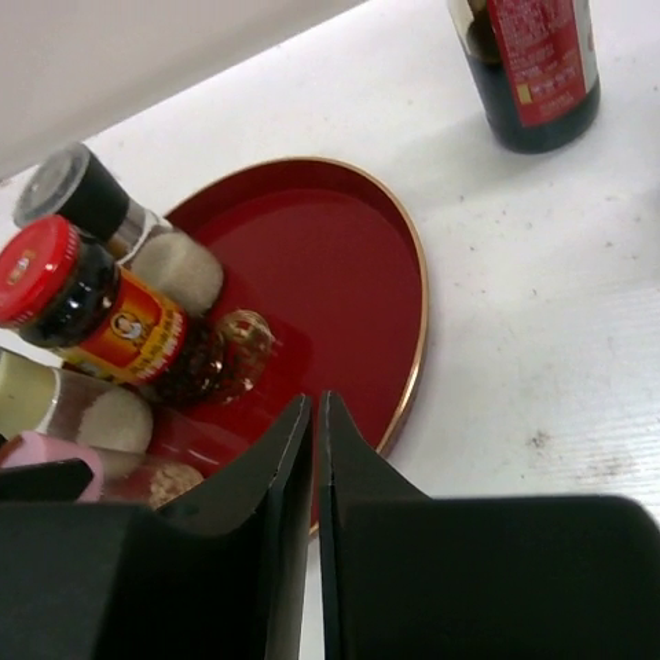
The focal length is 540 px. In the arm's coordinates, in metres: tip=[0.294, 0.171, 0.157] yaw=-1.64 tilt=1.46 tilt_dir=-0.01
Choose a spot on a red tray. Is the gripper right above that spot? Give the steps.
Red tray: at (319, 250)
Spot straight below the gripper: (471, 515)
Offset right in the picture ≈ -0.076 m
Offset up in the picture ≈ 0.185 m
Picture right, in the arm's axes = (cos(yaw), sin(yaw)) = (cos(-1.64), sin(-1.64)) = (-0.069, -0.998)
Picture up, in the arm's axes = (-sin(yaw), cos(yaw)) = (0.998, -0.069)
Move = offset right × picture right + offset up × picture up = -0.076 × (-0.069, -0.998) + 0.185 × (0.998, -0.069) = (0.190, 0.063) m
New position = tip + move = (0.294, 0.171) + (0.190, 0.063) = (0.484, 0.234) m
Distance to move = √(0.190² + 0.063²) = 0.200 m
Lined up (within 0.02 m)? 0.200 ≥ 0.02, so no
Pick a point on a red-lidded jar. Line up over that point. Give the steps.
Red-lidded jar: at (55, 288)
Spot straight below the gripper: (471, 515)
Offset right in the picture ≈ -0.151 m
Offset up in the picture ≈ 0.099 m
Picture right, in the arm's axes = (cos(yaw), sin(yaw)) = (cos(-1.64), sin(-1.64)) = (-0.069, -0.998)
Picture up, in the arm's axes = (-sin(yaw), cos(yaw)) = (0.998, -0.069)
Move = offset right × picture right + offset up × picture up = -0.151 × (-0.069, -0.998) + 0.099 × (0.998, -0.069) = (0.109, 0.144) m
New position = tip + move = (0.294, 0.171) + (0.109, 0.144) = (0.403, 0.315) m
Distance to move = √(0.109² + 0.144²) = 0.181 m
Already lined up (within 0.02 m)? 0.181 ≥ 0.02, so no
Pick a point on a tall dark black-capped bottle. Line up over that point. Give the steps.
Tall dark black-capped bottle: at (530, 51)
Spot straight below the gripper: (471, 515)
Offset right in the picture ≈ 0.084 m
Offset up in the picture ≈ 0.197 m
Picture right, in the arm's axes = (cos(yaw), sin(yaw)) = (cos(-1.64), sin(-1.64)) = (-0.069, -0.998)
Picture up, in the arm's axes = (-sin(yaw), cos(yaw)) = (0.998, -0.069)
Move = offset right × picture right + offset up × picture up = 0.084 × (-0.069, -0.998) + 0.197 × (0.998, -0.069) = (0.191, -0.097) m
New position = tip + move = (0.294, 0.171) + (0.191, -0.097) = (0.485, 0.074) m
Distance to move = √(0.191² + (-0.097)²) = 0.214 m
Already lined up (within 0.02 m)? 0.214 ≥ 0.02, so no
